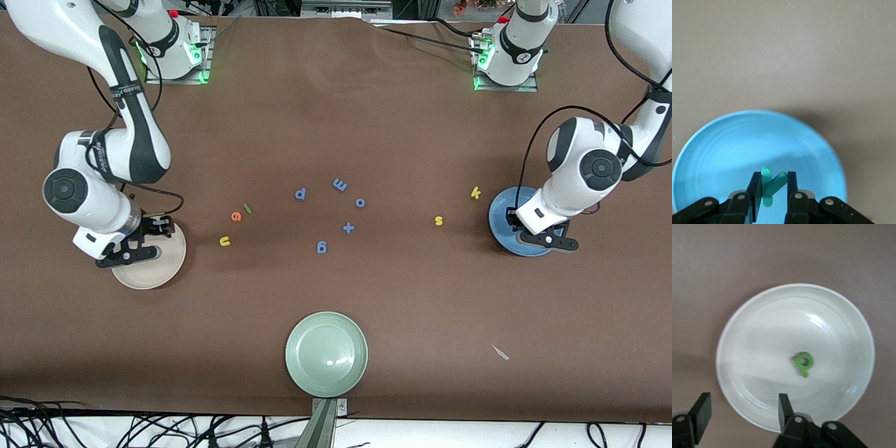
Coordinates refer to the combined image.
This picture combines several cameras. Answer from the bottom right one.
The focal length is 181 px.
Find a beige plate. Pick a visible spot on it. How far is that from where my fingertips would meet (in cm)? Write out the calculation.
Where the fingertips would meet: pixel (745, 402), depth ≈ 16.4 cm
Beige plate: pixel (746, 331), depth ≈ 23.4 cm
Ahead = object depth − fingertip depth = 23.4 − 16.4 = 7.0 cm
Right of the fingertips ≈ -0.3 cm
Down from the fingertips ≈ -6.6 cm
Straight-line distance = √(ahead² + right² + down²) = √(7.0² + (-0.3)² + (-6.6)²) = 9.6 cm
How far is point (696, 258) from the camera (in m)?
0.223
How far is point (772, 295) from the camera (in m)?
0.216
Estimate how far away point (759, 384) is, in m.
0.252
